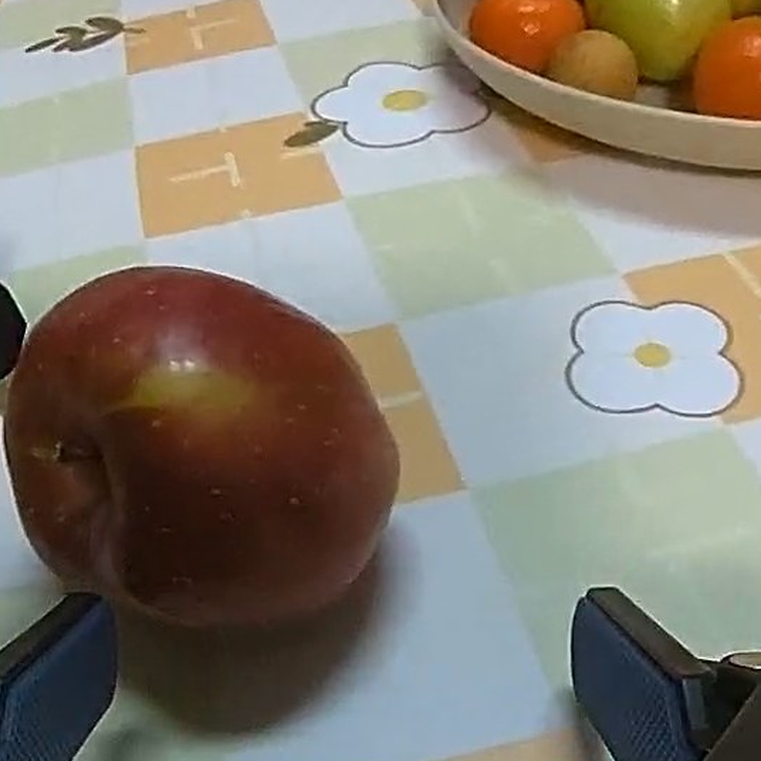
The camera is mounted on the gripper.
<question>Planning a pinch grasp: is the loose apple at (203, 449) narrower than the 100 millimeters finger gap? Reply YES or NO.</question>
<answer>YES</answer>
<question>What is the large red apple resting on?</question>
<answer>The red apple is resting on a checkered, flower-patterned table covering.</answer>
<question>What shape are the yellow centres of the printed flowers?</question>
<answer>Round or oval</answer>
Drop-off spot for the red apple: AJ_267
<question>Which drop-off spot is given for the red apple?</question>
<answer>AJ_267</answer>
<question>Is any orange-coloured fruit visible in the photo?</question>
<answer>Yes, there is.</answer>
